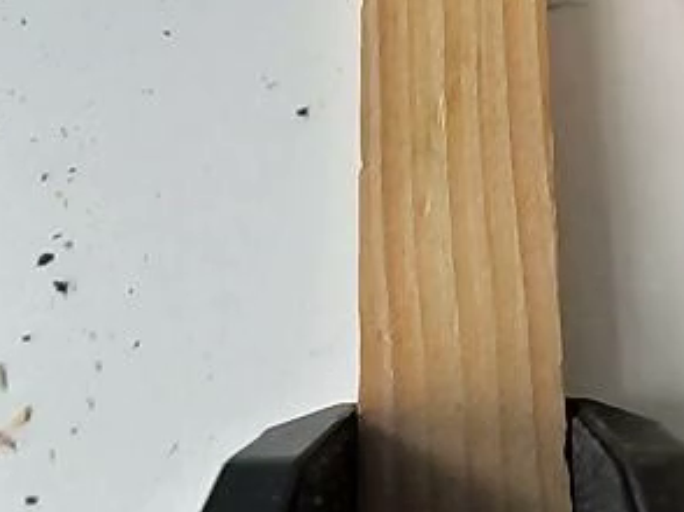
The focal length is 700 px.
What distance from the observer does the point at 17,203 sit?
0.135 meters

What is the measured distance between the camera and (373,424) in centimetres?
9.3

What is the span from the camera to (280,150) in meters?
0.128

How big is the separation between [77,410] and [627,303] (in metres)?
0.090

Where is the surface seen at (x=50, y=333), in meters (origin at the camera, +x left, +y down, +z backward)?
(0.048, 0.014, -0.125)

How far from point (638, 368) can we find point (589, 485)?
0.112ft

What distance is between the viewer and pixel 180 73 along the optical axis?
0.451 ft

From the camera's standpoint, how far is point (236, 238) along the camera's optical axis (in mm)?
124

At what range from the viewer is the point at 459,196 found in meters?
0.103

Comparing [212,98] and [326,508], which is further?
[212,98]

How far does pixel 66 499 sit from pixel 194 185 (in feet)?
0.182

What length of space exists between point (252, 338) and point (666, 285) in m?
0.068

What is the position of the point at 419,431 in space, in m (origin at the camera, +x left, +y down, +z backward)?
(-0.010, 0.023, -0.091)

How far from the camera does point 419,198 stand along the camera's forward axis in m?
0.104

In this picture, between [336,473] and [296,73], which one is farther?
[296,73]

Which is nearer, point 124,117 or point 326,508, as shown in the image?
point 326,508

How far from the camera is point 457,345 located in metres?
0.094

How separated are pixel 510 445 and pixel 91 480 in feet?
0.221

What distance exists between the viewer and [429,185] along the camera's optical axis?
0.342ft

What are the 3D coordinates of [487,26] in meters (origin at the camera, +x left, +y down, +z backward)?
(-0.022, -0.034, -0.111)

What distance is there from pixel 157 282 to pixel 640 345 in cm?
8.0
